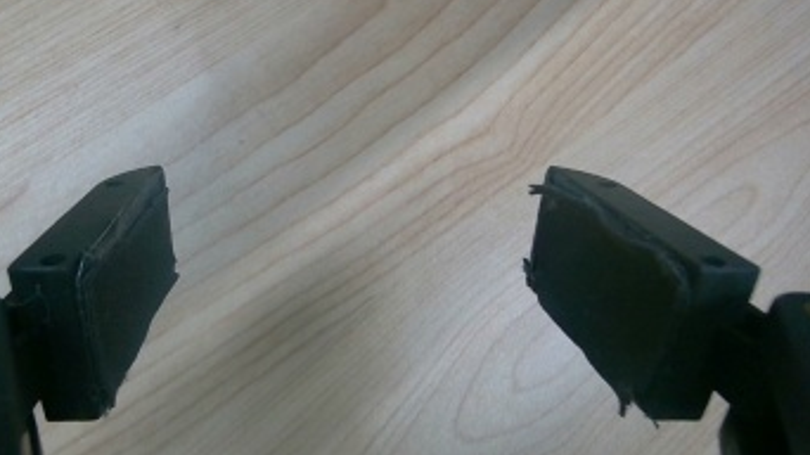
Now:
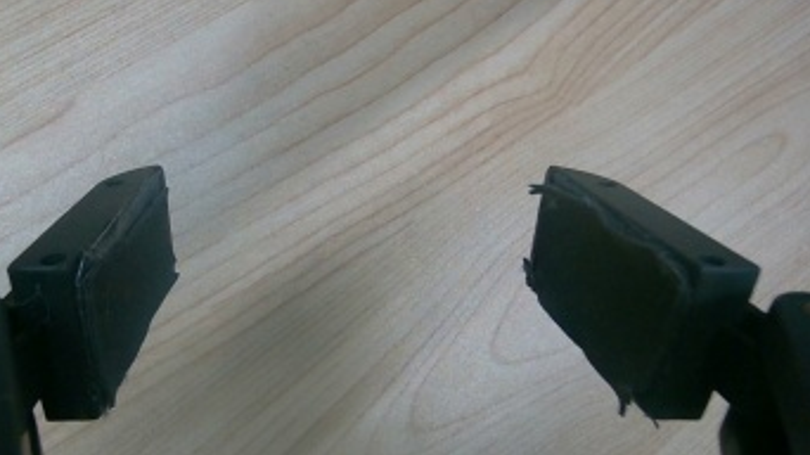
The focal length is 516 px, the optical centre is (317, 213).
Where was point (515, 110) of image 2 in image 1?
[476, 174]
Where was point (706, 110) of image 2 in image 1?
[674, 164]
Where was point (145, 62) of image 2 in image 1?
[98, 142]
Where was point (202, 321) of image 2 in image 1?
[158, 410]
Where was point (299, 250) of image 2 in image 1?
[256, 331]
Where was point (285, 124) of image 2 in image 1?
[240, 200]
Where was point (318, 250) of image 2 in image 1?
[276, 330]
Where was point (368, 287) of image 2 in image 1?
[327, 368]
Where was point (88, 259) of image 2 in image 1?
on the gripper
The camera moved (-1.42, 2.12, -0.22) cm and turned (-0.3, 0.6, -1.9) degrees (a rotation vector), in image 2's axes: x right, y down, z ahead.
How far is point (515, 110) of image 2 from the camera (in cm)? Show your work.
Match in image 1: (476, 174)
Lens distortion: small
Without the rotation = (476, 174) rotated by (0.3, -0.6, 1.9) degrees = (471, 177)
Disparity in y = 177 − 110 = 67 px
Pixels from centre = 177 − 213 = -36 px
Depth = (focal length × move down − pixels from centre × move ahead) / disparity = (516 × 2.12 − (-36) × (-0.22)) / 67 = (1093.92 − 7.92) / 67 = 1086 / 67 = 16.2 cm
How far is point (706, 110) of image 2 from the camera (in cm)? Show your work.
Match in image 1: (674, 164)
Lens distortion: small
Without the rotation = (674, 164) rotated by (0.3, -0.6, 1.9) degrees = (668, 173)
Disparity in y = 173 − 110 = 63 px
Pixels from centre = 173 − 213 = -40 px
Depth = (focal length × move down − pixels from centre × move ahead) / disparity = (516 × 2.12 − (-40) × (-0.22)) / 63 = (1093.92 − 8.8) / 63 = 1085.12 / 63 = 17.2 cm
